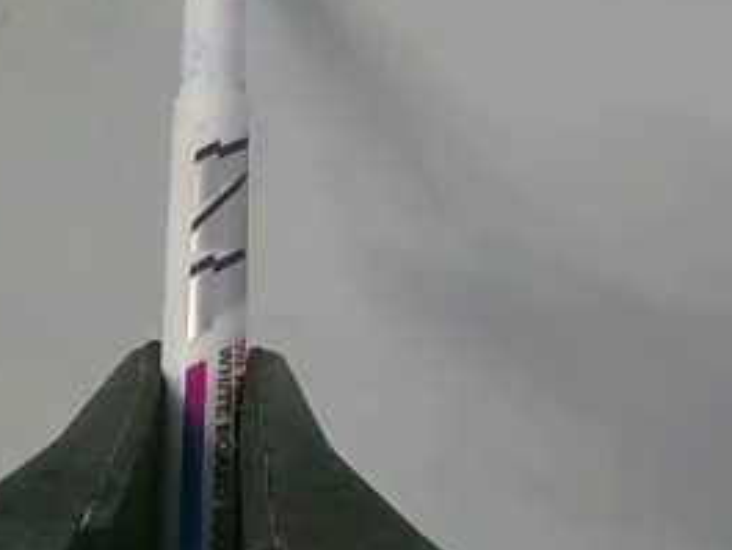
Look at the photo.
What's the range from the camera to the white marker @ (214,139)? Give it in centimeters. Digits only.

13.4

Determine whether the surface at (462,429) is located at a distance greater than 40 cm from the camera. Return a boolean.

False

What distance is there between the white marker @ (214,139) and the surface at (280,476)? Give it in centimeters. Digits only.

5.0

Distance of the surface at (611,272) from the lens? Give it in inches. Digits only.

7.8

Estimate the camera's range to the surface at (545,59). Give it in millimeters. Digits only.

165

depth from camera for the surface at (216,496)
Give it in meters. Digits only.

0.117

